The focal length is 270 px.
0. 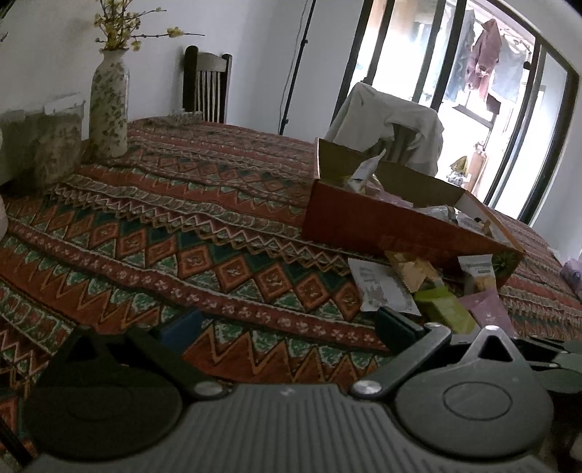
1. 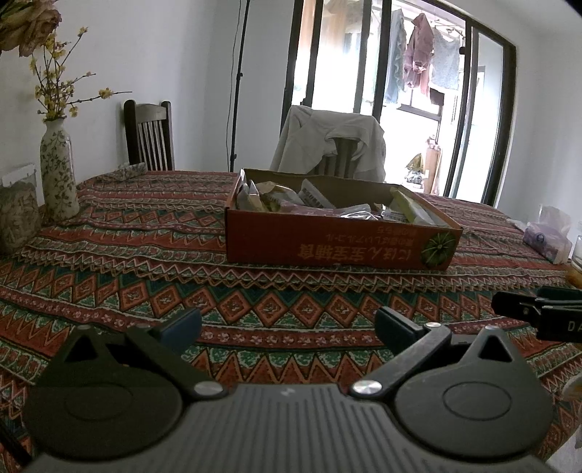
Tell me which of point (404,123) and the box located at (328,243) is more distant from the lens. point (404,123)
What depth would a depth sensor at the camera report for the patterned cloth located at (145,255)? about 322 millimetres
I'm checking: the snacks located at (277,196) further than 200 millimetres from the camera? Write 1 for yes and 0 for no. 1
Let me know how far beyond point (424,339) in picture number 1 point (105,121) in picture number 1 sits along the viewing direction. about 551 millimetres
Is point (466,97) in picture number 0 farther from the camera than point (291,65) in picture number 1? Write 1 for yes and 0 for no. 1
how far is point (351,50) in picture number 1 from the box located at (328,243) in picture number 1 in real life about 2380 millimetres
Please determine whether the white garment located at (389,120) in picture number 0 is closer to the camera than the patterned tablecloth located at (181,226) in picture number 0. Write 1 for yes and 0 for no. 0
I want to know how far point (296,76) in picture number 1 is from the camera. about 1855 millimetres
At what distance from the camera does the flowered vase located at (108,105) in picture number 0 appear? about 329 millimetres
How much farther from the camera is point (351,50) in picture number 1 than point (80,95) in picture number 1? about 1441 millimetres
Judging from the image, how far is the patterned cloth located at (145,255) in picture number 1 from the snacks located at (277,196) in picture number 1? about 200 millimetres
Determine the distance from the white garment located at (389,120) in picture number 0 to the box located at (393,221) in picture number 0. about 1064 millimetres
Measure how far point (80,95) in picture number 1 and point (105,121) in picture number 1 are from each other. about 157 millimetres
